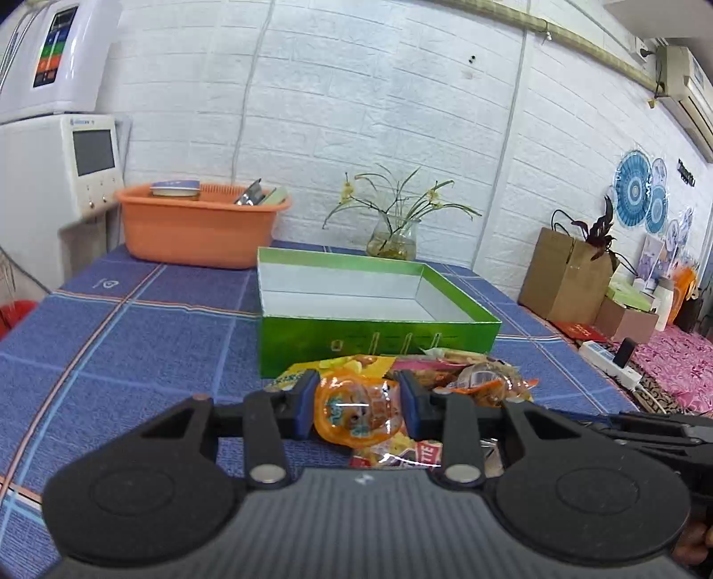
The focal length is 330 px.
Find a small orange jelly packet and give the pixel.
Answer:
[352,414]

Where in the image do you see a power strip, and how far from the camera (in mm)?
(608, 362), 622 mm

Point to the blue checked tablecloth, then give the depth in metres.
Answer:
(134,339), 0.297 metres

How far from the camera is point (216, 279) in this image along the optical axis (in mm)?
484

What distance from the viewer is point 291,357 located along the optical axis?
1.003 feet

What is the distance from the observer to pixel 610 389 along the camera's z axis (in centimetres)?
40.6

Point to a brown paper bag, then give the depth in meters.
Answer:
(566, 281), 0.810 meters

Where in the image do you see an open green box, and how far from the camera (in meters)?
[379, 330], 0.324 meters

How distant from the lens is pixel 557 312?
2.786 feet

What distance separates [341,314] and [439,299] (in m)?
0.16

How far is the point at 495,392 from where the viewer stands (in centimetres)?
24.0

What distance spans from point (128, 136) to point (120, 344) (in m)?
0.59

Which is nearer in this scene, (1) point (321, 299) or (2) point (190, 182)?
(1) point (321, 299)

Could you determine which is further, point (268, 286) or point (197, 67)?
point (197, 67)

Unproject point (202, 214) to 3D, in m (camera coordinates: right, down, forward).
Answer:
(-0.252, -0.124, 0.454)

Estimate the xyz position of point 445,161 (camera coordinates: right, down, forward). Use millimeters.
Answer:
(196, -336, 767)

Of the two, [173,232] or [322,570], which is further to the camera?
[173,232]

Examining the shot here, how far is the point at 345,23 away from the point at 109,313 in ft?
2.46

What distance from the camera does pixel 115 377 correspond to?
238mm

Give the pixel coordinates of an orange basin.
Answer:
[201, 232]

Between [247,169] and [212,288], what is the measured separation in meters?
0.36

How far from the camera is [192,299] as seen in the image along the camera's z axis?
0.41 metres

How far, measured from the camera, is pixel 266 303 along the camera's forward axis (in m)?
0.45
